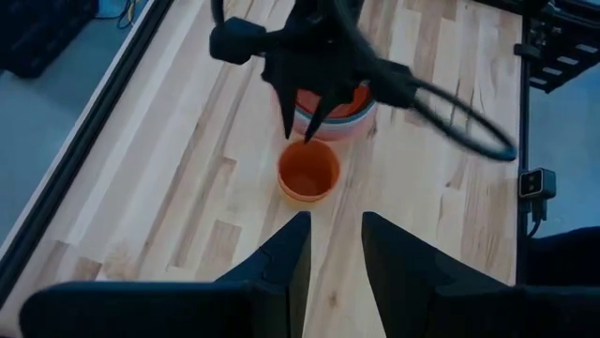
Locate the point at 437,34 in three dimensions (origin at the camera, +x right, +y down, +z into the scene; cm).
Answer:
(29.1, -29.8, 65.2)

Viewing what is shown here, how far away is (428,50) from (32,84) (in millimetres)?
1673

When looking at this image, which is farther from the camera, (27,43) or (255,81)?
(27,43)

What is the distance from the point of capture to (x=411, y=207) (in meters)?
0.51

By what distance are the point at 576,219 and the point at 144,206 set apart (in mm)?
1632

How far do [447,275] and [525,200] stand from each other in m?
0.60

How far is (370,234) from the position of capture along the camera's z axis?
89 millimetres

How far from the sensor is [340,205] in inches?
19.68

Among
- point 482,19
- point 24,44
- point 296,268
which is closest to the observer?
point 296,268

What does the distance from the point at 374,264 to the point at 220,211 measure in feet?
1.37

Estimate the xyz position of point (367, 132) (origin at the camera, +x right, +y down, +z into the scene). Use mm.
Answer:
(117, -71, 553)

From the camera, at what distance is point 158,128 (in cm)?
50.7

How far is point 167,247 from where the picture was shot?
1.491 ft

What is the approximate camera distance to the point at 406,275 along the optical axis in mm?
67

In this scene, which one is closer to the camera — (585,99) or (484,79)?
(484,79)

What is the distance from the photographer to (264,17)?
613mm

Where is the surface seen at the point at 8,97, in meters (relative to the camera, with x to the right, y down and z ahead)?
(-1.307, -0.333, 1.338)

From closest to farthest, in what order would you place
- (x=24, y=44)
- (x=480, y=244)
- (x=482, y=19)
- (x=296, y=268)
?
(x=296, y=268) → (x=480, y=244) → (x=482, y=19) → (x=24, y=44)

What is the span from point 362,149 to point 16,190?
143.4 cm

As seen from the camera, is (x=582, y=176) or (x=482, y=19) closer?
(x=482, y=19)

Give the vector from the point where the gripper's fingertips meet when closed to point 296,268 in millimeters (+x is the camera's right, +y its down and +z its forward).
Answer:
(-11, 2, -43)

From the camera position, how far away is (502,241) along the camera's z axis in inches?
20.22

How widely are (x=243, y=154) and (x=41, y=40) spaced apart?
139.8 centimetres

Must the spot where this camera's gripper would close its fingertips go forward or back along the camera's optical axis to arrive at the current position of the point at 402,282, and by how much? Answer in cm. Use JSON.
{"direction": "back", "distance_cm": 4.1}

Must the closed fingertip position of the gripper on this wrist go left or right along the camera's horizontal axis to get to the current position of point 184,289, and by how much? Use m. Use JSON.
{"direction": "left", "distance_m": 0.024}

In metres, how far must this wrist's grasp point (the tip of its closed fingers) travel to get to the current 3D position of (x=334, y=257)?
0.38

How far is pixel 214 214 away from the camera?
0.47m
